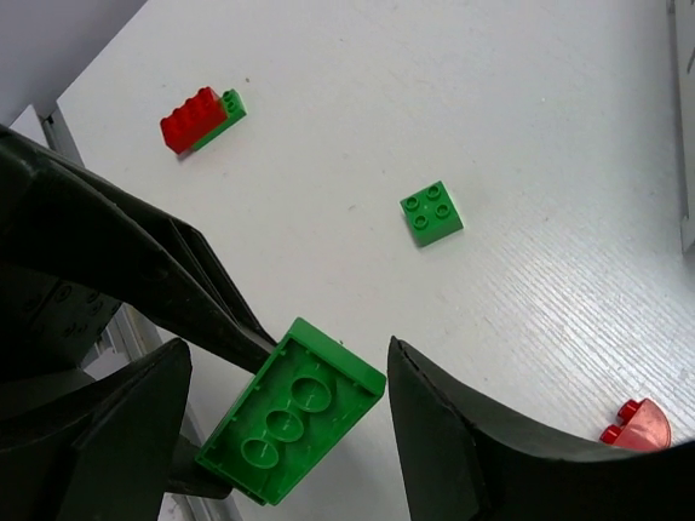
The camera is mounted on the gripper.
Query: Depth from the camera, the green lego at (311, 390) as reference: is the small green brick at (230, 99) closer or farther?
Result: farther
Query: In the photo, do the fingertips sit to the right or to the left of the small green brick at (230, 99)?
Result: right
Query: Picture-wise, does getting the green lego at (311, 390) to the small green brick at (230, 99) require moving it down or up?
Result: up
